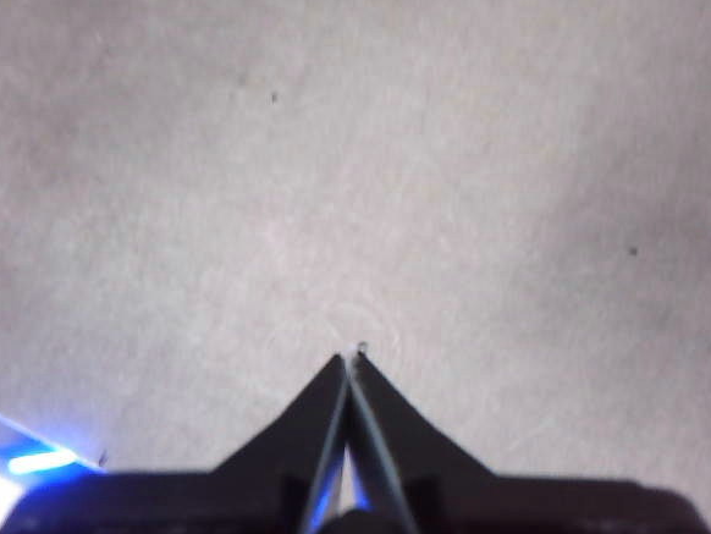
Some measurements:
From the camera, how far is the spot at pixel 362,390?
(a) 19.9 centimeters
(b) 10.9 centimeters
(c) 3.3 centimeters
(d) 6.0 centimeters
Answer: b
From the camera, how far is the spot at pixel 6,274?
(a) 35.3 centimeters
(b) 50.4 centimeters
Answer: a
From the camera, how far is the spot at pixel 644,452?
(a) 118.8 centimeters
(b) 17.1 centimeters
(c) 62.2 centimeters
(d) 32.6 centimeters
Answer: d
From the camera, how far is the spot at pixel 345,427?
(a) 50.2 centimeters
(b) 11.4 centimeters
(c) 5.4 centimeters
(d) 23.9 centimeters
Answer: b
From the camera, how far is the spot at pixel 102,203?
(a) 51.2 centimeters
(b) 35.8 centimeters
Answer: b
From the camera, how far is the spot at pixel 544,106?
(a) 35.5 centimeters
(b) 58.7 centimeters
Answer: a
